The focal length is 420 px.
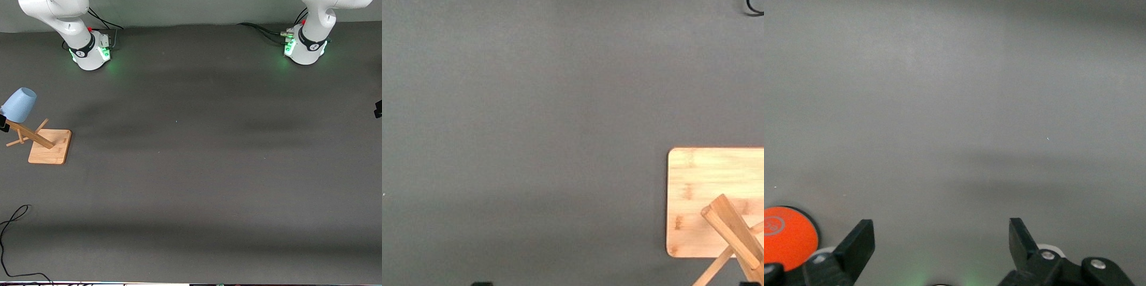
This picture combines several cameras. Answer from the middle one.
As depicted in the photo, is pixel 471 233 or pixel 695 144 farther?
pixel 471 233

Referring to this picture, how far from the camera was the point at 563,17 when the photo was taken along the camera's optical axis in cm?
55.7

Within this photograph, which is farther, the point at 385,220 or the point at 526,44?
the point at 385,220

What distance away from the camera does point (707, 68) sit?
0.54 metres

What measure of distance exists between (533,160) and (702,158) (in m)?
0.23

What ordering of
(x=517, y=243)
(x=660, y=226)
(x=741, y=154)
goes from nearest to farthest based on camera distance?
(x=741, y=154) < (x=660, y=226) < (x=517, y=243)

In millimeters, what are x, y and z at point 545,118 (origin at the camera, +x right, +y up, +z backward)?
(-36, 34, -583)

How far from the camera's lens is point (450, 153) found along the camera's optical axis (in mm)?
614

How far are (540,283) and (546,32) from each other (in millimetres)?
361

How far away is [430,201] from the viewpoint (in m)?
0.63

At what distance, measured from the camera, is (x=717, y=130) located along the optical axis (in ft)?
1.79

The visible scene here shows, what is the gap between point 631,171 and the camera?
57.6 cm

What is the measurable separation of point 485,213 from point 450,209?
52mm

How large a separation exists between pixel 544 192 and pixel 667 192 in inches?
6.86

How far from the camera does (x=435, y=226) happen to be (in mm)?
637

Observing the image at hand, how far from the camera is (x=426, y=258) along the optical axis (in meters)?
0.65

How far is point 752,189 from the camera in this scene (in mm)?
541

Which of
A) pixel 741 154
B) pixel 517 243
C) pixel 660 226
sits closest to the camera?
pixel 741 154

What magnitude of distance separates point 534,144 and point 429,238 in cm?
21.5

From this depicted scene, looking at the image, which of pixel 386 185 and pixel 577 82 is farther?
pixel 386 185

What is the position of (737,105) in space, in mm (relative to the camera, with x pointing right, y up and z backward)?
(222, 51, -537)

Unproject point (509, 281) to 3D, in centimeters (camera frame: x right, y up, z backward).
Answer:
(-9.3, -20.6, -63.3)

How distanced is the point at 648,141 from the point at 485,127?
22.6 cm
